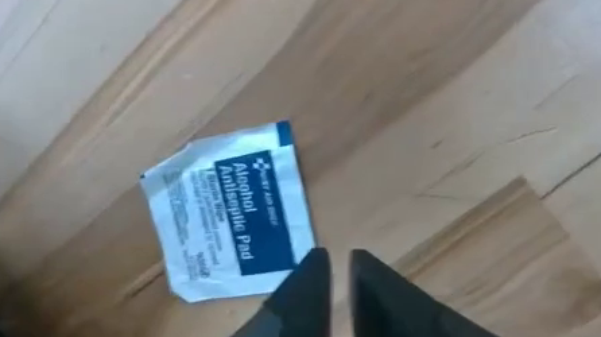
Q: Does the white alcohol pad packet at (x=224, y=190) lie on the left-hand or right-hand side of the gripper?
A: left
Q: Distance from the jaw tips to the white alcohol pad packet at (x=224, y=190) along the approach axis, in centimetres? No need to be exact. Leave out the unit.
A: 3
